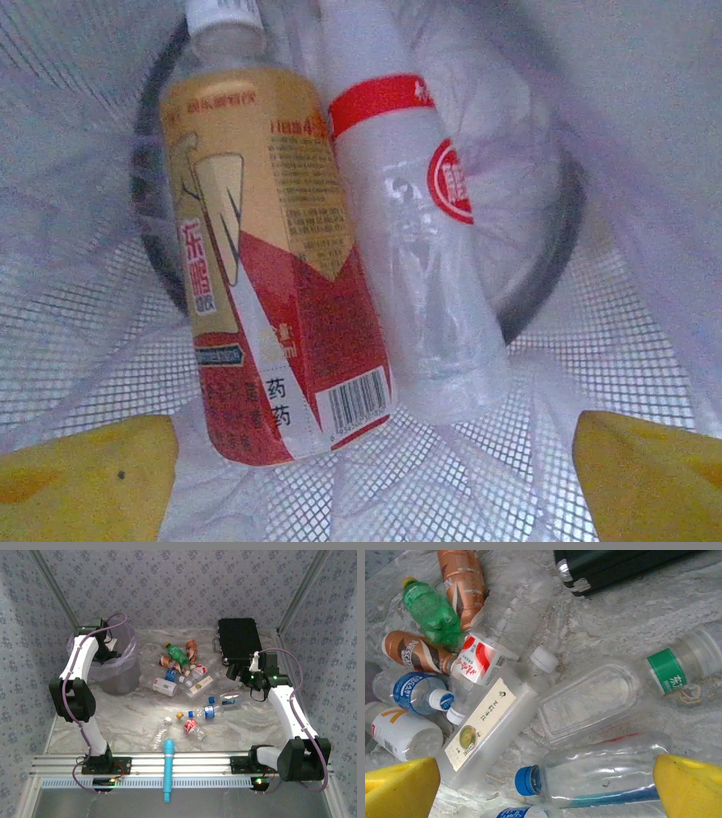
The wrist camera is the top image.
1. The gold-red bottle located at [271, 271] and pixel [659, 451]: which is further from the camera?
the gold-red bottle located at [271, 271]
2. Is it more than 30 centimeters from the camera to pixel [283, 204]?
no
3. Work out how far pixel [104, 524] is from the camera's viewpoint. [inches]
about 2.8 inches
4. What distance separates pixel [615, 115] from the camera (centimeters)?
about 21.4 centimeters
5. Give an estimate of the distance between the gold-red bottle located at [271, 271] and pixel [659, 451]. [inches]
about 4.6 inches
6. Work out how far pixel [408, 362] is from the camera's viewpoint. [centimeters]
about 18.6 centimeters
